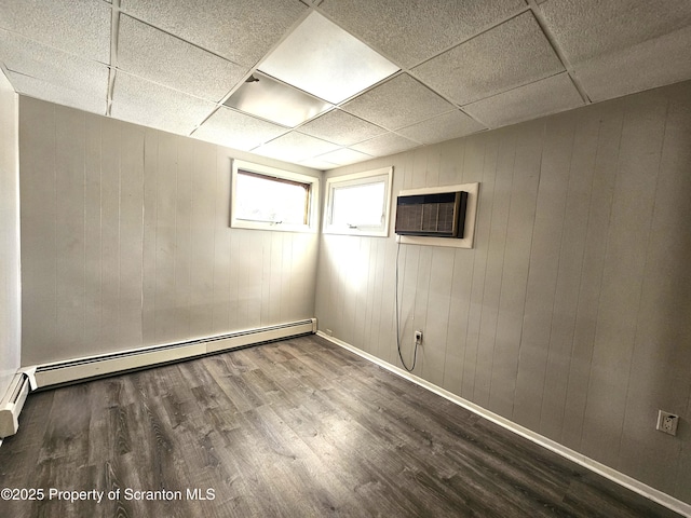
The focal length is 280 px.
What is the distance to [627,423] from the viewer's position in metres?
1.71

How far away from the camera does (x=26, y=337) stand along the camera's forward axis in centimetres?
230

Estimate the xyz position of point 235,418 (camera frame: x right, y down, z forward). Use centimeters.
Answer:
(-83, 120, 214)

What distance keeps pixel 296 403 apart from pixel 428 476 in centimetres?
114

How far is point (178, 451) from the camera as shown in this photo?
1.77 m

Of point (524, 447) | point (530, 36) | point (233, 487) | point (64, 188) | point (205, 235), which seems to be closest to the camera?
point (530, 36)

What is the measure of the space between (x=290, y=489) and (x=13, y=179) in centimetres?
282

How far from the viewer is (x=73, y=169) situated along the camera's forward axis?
7.86 ft

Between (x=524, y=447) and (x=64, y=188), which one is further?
(x=64, y=188)

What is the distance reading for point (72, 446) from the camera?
5.75 ft

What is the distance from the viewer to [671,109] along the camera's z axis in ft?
5.23

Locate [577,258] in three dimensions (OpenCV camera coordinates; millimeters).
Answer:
(1561, -4, 1906)

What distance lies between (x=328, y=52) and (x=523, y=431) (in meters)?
2.87

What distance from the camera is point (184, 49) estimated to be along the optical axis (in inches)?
60.2

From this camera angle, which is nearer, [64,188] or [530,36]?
[530,36]

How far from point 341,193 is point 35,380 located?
11.4ft

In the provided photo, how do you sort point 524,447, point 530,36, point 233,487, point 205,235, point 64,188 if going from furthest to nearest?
1. point 205,235
2. point 64,188
3. point 524,447
4. point 233,487
5. point 530,36

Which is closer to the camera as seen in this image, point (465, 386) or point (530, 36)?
point (530, 36)

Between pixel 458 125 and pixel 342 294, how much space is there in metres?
2.30

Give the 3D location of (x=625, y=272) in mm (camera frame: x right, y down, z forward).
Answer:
(1709, 82, 1726)

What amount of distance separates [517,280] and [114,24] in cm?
288

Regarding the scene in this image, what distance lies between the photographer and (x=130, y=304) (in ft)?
8.96

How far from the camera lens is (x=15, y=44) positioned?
1.54 m
